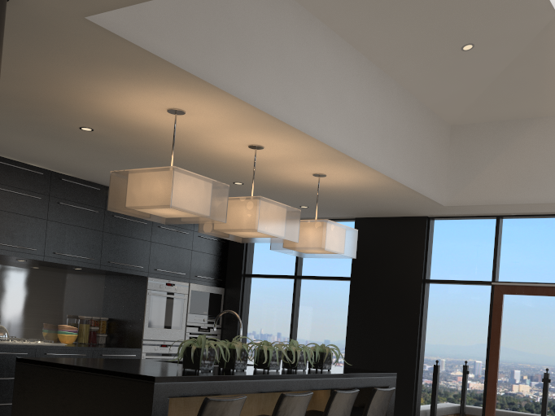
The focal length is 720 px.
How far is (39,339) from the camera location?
25.1 feet

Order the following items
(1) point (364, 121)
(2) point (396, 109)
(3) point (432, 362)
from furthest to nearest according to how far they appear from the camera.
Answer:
(3) point (432, 362)
(2) point (396, 109)
(1) point (364, 121)

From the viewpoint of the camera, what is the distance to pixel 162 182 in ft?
14.5

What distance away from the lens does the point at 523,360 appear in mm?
7053

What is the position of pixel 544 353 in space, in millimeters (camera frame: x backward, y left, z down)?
(-6960, -2636, 1428)

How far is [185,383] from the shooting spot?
3934 mm

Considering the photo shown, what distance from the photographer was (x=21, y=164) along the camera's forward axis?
22.3 feet

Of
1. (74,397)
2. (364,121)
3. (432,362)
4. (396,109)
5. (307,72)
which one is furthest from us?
(432,362)

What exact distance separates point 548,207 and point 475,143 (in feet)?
3.10

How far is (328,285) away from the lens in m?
8.55

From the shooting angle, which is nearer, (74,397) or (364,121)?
(74,397)

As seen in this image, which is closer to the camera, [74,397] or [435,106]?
[74,397]

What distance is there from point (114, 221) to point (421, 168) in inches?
128

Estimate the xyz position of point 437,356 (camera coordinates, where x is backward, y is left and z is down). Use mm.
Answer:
(-7637, -1735, 1594)

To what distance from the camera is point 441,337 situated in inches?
301

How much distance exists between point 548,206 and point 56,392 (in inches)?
191

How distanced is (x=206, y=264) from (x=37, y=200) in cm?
258

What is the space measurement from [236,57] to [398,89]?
7.57 feet

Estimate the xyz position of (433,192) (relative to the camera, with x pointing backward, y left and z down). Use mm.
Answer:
(-7030, -1506, -144)

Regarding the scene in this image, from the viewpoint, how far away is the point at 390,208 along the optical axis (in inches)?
300

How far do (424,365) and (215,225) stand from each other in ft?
11.6

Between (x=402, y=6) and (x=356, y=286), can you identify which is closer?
(x=402, y=6)

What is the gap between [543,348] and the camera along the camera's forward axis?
275 inches
